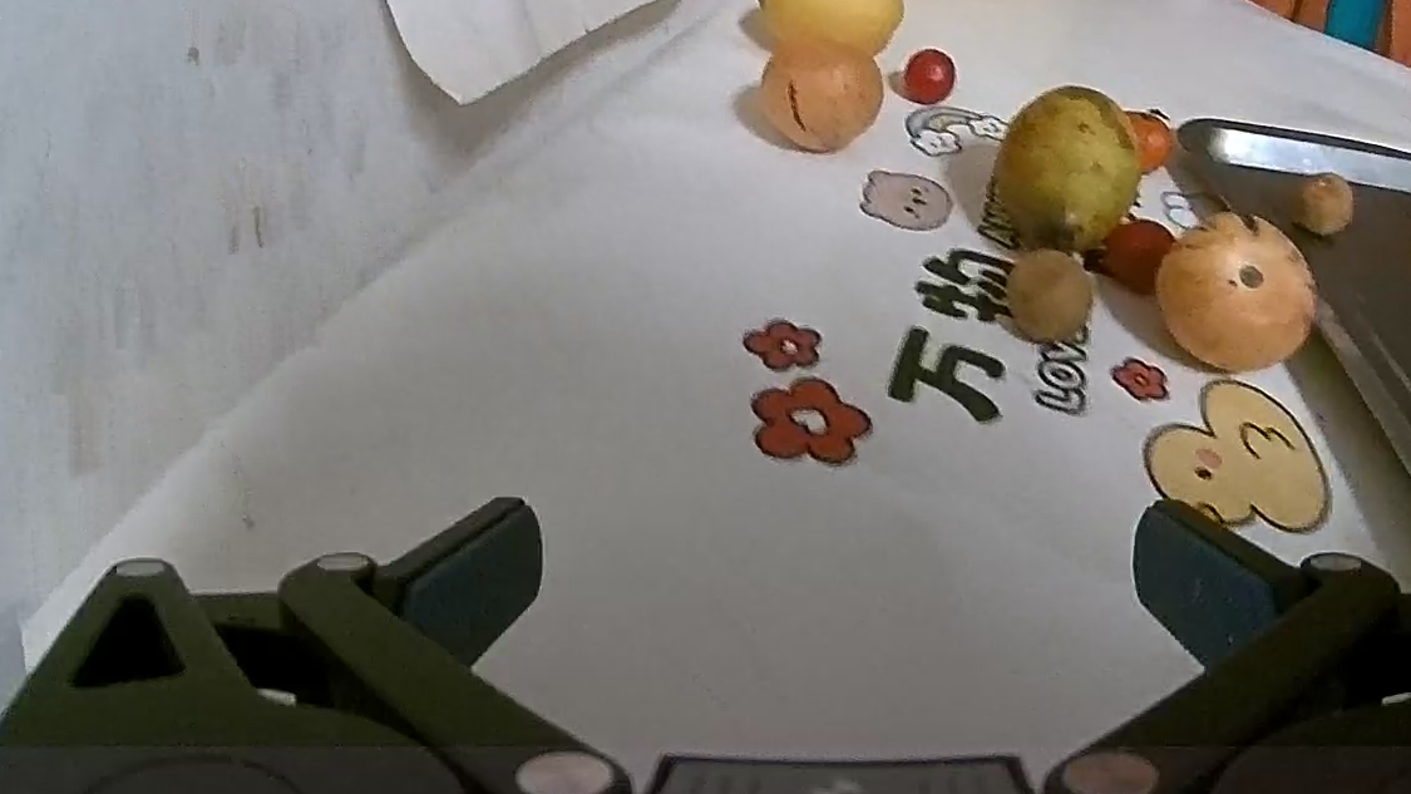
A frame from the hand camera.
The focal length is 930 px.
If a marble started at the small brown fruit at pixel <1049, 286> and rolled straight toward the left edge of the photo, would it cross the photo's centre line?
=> yes
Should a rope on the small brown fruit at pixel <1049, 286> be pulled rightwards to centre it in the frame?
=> no
